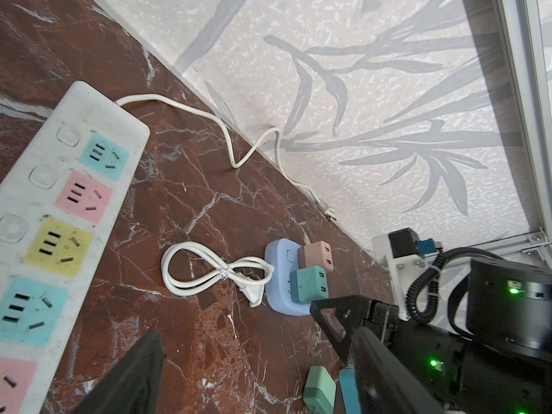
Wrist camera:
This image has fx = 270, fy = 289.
Query: To point the jaws dead-on at the white power strip @ (106, 115), how much should they move horizontally and vertically in the tool frame? Measure in m. Tell me briefly.
Result: Roughly 0.145 m left and 0.029 m up.
Query: Would the hand remain short of the white power strip @ (106, 115) following a 0.35 m forward move along its axis?
Result: No.
